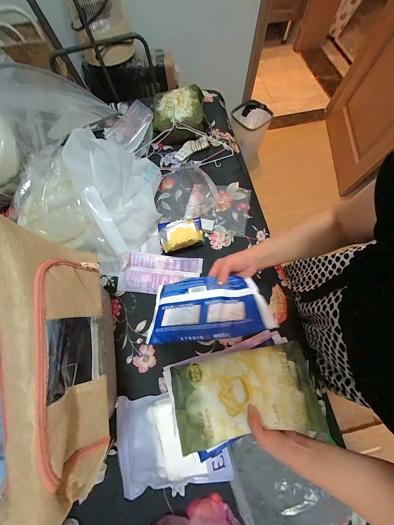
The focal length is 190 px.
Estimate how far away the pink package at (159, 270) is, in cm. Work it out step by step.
Opposite edges: (124, 269), (199, 276)
True span ≈ 25.0 cm
Apparent span = √((199 - 124)² + (276 - 269)²) = 75 px
Depth = focal length × true span / apparent span = 190 × 25.0 / 75 = 63.3 cm
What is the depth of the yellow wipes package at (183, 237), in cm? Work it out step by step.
Opposite edges: (159, 238), (202, 231)
True span ≈ 15.0 cm
Apparent span = √((202 - 159)² + (238 - 231)²) = 44 px
Depth = focal length × true span / apparent span = 190 × 15.0 / 44 = 64.8 cm
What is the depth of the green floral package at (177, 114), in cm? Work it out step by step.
Opposite edges: (181, 87), (181, 144)
True span ≈ 23.9 cm
Apparent span = 144 - 87 = 57 px
Depth = focal length × true span / apparent span = 190 × 23.9 / 57 = 79.7 cm
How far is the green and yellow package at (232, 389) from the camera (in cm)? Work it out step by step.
Opposite edges: (175, 411), (314, 391)
True span ≈ 25.2 cm
Apparent span = √((314 - 175)² + (411 - 391)²) = 140 px
Depth = focal length × true span / apparent span = 190 × 25.2 / 140 = 34.2 cm
